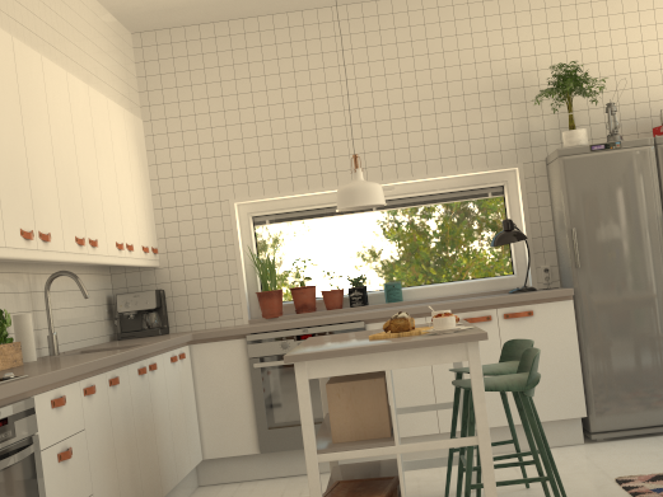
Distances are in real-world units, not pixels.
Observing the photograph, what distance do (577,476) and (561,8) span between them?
309 cm

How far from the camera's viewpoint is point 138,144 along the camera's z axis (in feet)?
23.3

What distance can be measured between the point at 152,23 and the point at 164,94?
46 cm

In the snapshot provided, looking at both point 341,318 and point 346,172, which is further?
point 346,172

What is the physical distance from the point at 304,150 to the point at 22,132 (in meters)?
2.77

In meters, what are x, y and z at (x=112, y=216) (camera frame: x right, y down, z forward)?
(-1.20, -0.17, 6.18)

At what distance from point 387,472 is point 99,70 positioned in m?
2.79

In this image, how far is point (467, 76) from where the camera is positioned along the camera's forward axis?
725cm

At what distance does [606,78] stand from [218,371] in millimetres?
2871

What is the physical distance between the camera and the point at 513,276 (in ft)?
24.1

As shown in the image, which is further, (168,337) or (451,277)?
(451,277)

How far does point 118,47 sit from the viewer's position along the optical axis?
6941mm

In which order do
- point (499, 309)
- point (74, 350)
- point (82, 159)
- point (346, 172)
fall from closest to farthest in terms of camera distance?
point (82, 159), point (74, 350), point (499, 309), point (346, 172)

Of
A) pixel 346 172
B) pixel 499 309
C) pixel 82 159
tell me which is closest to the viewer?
pixel 82 159

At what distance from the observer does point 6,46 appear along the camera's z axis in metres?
4.71

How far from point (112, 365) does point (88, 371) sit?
1.79 ft

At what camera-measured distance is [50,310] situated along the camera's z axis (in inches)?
223

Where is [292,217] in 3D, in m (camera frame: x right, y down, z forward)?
(-0.26, -0.20, 7.47)

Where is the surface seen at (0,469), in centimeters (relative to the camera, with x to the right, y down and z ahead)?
(-97, 65, 328)

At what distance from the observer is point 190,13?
7052mm

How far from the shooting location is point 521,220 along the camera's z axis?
7352 millimetres

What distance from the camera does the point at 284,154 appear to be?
7.30m
